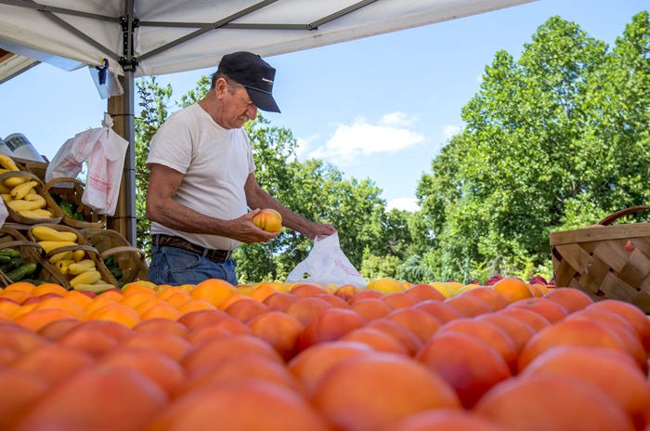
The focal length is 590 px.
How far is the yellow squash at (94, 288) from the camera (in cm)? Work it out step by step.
Edge pixels: (73, 289), (115, 287)
Real size ≈ 21.1 cm
Size in pixels = √((115 - 73)² + (289 - 287)²) = 42 px
Distance from the camera = focal length · real size / size in pixels = 590 · 21.1 / 42 = 296.4 cm
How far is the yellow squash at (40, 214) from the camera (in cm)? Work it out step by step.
Edge pixels: (29, 213), (52, 214)
Real size ≈ 14.8 cm
Size in pixels = √((52 - 29)² + (214 - 213)²) = 23 px
Distance from the camera = focal length · real size / size in pixels = 590 · 14.8 / 23 = 379.7 cm
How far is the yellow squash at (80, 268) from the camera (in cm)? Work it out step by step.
Edge pixels: (67, 271), (95, 263)
Real size ≈ 16.2 cm
Size in pixels = √((95 - 67)² + (271 - 263)²) = 29 px
Distance from the camera = focal length · real size / size in pixels = 590 · 16.2 / 29 = 329.6 cm
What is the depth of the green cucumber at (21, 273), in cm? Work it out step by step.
Edge pixels: (9, 278), (36, 264)
Real size ≈ 16.2 cm
Size in pixels = √((36 - 9)² + (278 - 264)²) = 30 px
Distance from the camera = focal length · real size / size in pixels = 590 · 16.2 / 30 = 318.6 cm
